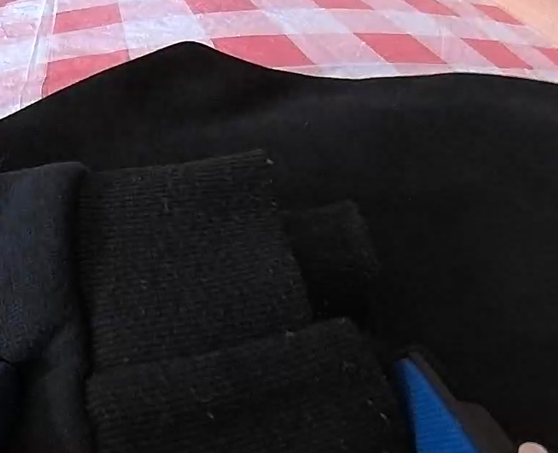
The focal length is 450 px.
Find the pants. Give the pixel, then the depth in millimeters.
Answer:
[463, 195], 173 millimeters

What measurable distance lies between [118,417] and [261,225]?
6.1cm

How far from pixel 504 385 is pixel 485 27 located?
1.321 feet

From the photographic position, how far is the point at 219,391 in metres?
0.088

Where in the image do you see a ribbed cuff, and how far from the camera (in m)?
[244, 449], 0.082 m

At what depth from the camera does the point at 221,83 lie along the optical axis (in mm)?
201

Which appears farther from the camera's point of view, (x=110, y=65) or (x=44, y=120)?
(x=110, y=65)

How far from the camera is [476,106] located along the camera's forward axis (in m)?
0.212

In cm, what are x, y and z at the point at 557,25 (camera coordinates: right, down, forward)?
(34.7, -23.8, 42.4)

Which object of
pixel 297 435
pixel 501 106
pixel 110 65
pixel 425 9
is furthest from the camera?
pixel 425 9

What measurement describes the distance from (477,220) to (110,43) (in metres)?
0.259

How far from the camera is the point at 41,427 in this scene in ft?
0.269

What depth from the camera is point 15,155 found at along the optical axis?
0.161 metres

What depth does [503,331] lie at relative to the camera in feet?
0.435

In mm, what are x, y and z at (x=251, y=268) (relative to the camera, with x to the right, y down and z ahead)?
(-7, 10, 110)

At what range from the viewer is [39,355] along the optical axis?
0.090 meters

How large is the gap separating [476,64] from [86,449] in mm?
362

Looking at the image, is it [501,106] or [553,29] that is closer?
[501,106]

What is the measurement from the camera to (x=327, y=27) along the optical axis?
12.96 inches
